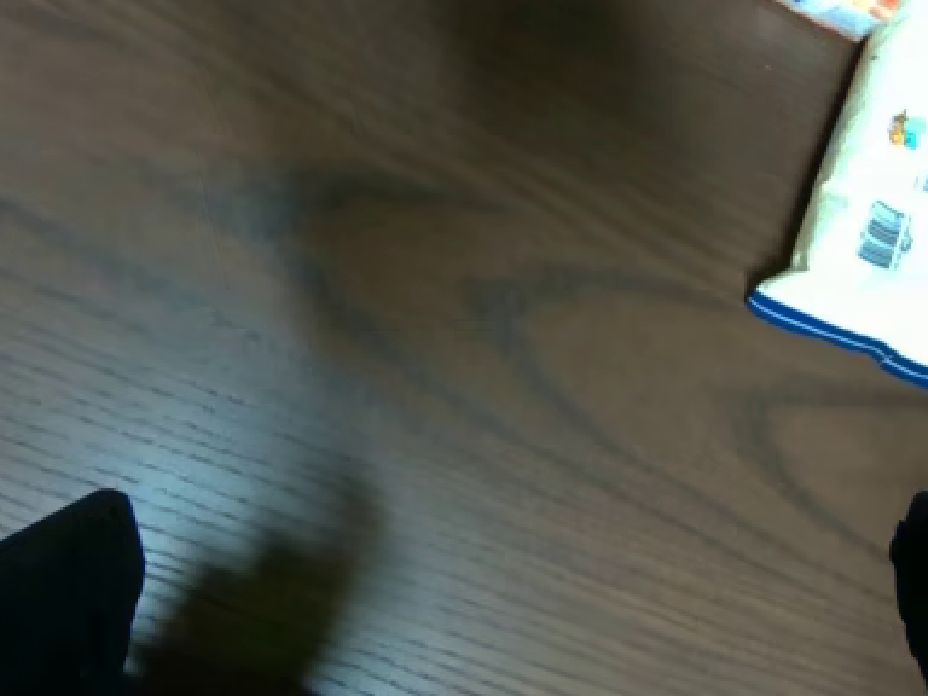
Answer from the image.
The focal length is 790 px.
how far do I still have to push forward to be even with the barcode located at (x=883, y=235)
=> Approx. 0.199 metres
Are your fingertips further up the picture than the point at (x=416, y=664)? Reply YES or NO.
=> YES
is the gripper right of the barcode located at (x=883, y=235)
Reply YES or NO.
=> NO
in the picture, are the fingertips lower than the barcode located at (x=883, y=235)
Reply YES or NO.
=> YES
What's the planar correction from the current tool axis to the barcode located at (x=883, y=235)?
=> Right: 0.141 metres / down: 0.048 metres
